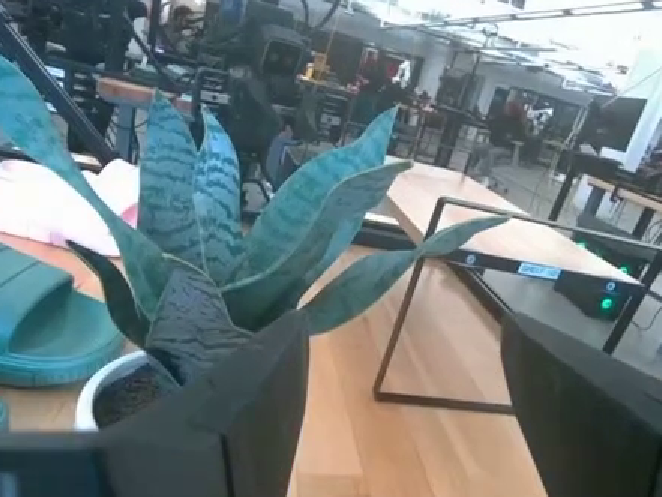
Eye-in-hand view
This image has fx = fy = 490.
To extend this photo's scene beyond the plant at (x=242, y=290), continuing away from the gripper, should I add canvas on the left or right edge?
left

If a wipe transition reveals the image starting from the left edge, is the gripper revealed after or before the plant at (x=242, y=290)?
after

